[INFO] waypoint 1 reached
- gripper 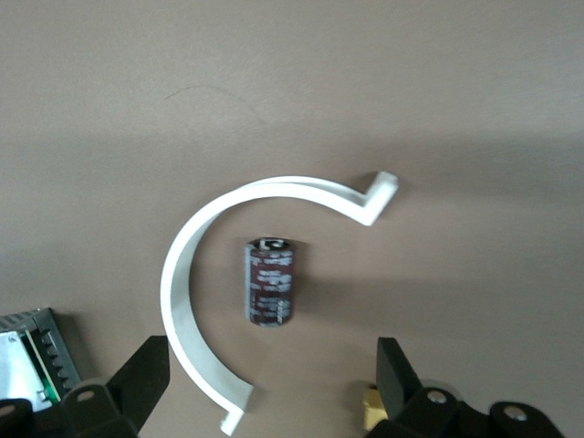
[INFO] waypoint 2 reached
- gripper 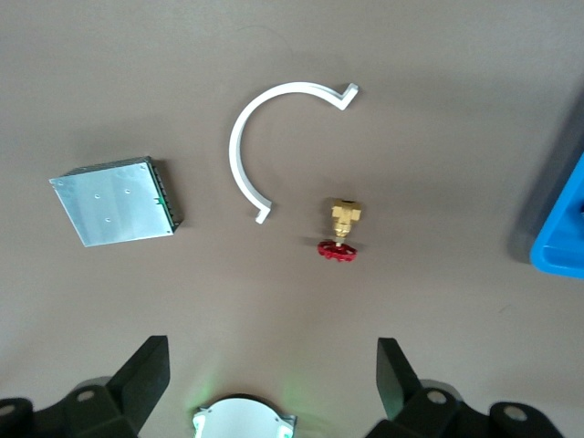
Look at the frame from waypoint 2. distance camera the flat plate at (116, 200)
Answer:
43.3 cm.
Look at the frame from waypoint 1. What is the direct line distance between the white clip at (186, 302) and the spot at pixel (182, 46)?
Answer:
15.9 cm.
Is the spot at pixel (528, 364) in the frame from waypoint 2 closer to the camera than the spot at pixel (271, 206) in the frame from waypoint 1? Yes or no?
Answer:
No.
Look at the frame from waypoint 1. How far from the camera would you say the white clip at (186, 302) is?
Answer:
23.8 cm.
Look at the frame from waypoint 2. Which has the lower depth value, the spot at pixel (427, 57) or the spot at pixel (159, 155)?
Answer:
The spot at pixel (427, 57).
